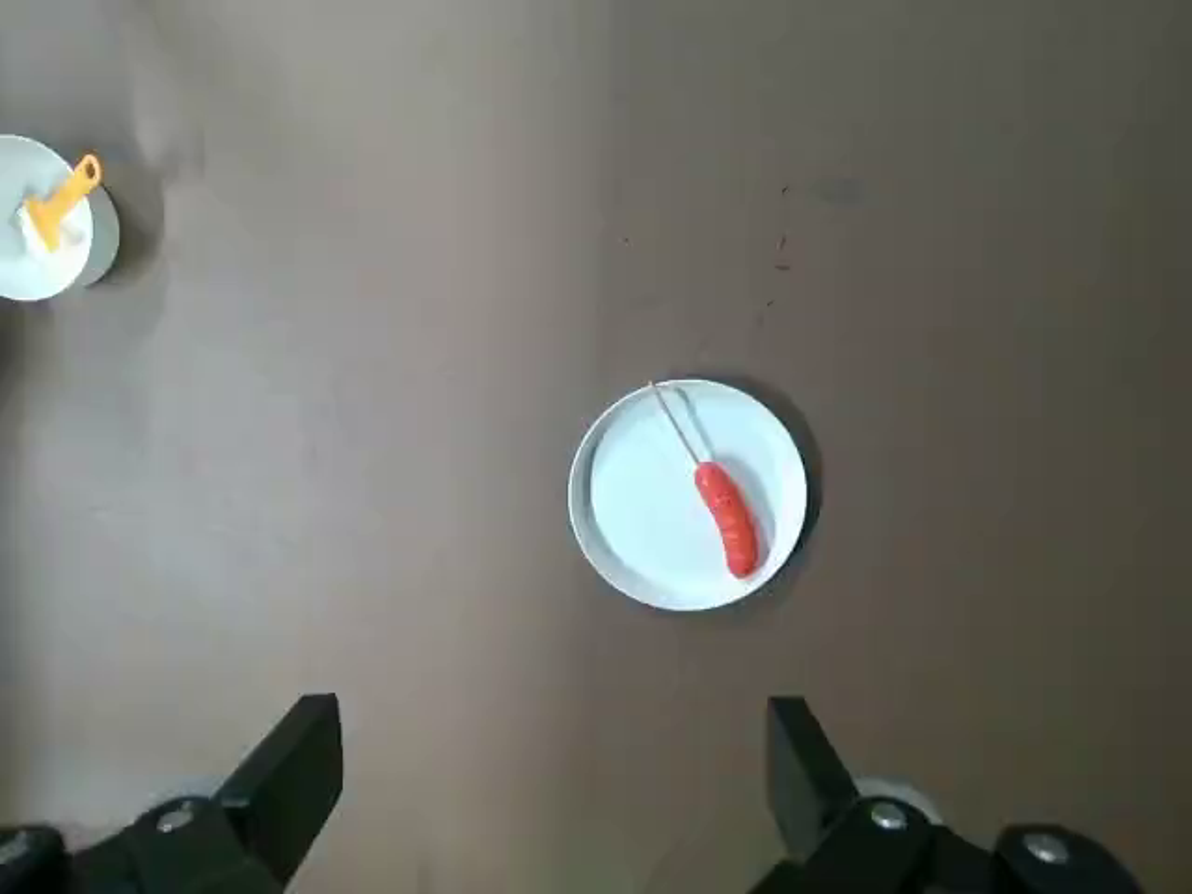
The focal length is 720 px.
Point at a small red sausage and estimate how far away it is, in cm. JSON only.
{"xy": [717, 488], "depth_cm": 54.4}
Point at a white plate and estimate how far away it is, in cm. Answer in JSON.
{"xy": [643, 526], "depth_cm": 57.8}
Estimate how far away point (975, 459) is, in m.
0.550
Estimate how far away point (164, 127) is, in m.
0.562
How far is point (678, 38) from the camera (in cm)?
51.9
